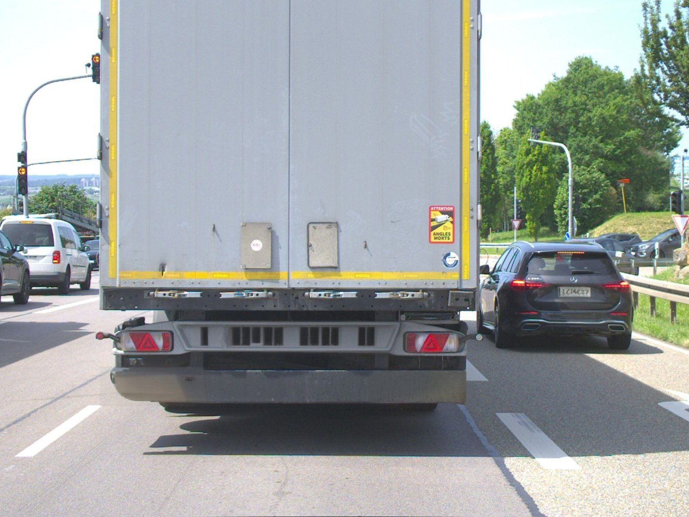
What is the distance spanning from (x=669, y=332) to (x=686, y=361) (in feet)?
14.7

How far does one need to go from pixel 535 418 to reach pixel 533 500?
12.5 ft

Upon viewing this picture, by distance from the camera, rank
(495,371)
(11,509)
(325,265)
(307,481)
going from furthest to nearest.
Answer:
(495,371) > (325,265) > (307,481) > (11,509)

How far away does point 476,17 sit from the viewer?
9603 millimetres

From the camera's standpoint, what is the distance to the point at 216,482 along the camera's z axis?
30.0 ft

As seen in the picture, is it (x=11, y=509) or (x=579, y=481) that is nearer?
(x=11, y=509)

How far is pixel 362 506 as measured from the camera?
841cm

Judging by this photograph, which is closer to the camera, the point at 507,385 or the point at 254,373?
the point at 254,373

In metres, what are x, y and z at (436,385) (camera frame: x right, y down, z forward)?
(0.61, 0.84, 9.79)

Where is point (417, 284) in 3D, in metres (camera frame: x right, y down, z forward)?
(0.47, 0.17, 9.62)

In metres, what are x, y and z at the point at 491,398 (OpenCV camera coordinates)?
(1.39, 1.32, 13.98)

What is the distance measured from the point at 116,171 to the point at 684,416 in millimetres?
5706

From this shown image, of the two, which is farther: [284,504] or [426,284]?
[426,284]

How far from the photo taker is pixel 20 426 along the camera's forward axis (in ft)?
38.0

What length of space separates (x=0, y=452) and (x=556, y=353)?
10572 mm

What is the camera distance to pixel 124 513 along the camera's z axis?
7.99m

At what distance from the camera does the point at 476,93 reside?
9640 mm

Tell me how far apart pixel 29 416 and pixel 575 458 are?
15.0ft

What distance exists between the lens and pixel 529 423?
12107 millimetres

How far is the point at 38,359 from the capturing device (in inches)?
686

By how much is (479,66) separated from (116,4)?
2.41m

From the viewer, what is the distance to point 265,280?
380 inches

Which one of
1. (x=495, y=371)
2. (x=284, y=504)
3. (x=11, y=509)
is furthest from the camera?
(x=495, y=371)
